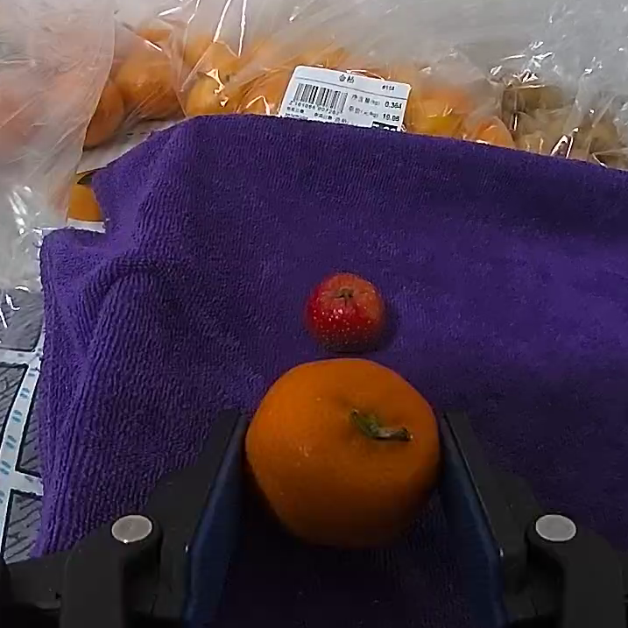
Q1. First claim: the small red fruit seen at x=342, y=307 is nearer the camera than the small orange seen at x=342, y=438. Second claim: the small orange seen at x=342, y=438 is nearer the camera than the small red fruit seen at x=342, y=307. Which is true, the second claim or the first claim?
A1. the second claim

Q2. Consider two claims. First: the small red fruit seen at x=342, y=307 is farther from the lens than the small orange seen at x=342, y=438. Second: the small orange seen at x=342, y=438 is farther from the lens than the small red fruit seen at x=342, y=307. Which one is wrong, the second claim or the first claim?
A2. the second claim

